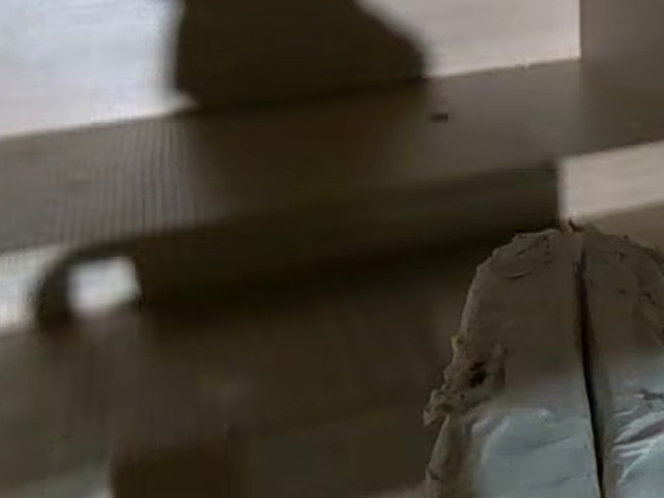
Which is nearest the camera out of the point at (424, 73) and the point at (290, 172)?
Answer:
The closer one is the point at (290, 172).
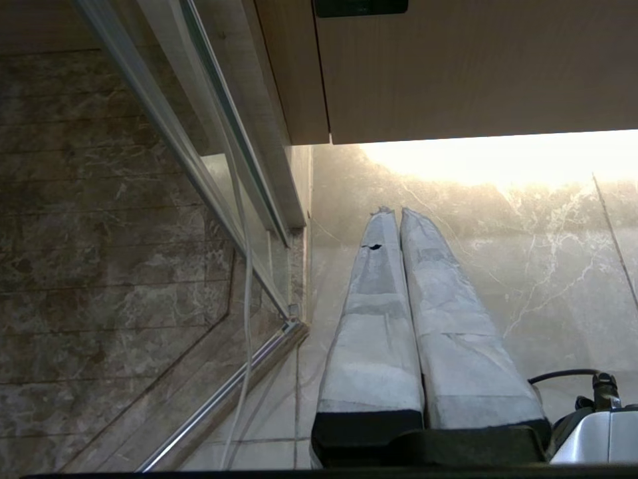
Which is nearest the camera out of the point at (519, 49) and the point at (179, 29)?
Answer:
The closer one is the point at (179, 29).
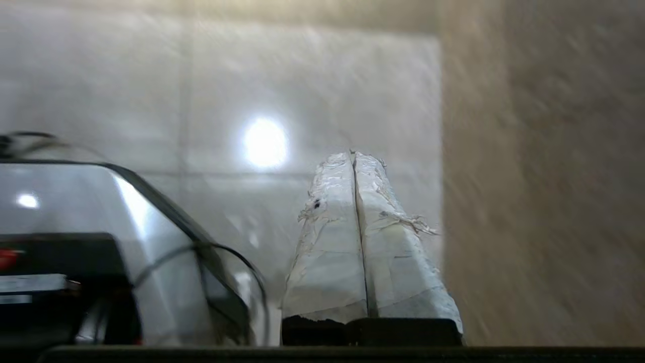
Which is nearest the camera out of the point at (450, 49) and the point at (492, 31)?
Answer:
The closer one is the point at (492, 31).
